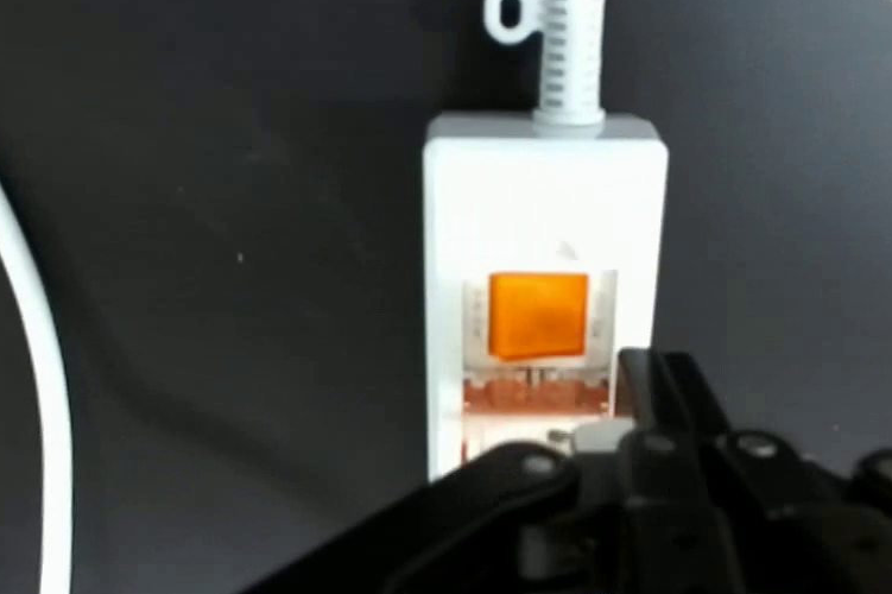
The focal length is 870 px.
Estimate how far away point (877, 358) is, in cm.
23.4
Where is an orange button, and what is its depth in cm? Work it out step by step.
Location: (539, 314)
Edges: (488, 317), (587, 317)
Apparent size = 587 − 488 = 99 px
Actual size ≈ 2.1 cm
Distance = focal length × actual size ÷ apparent size = 870 × 2.1 ÷ 99 = 18.5 cm
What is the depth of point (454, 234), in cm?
17.4
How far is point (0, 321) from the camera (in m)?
0.23
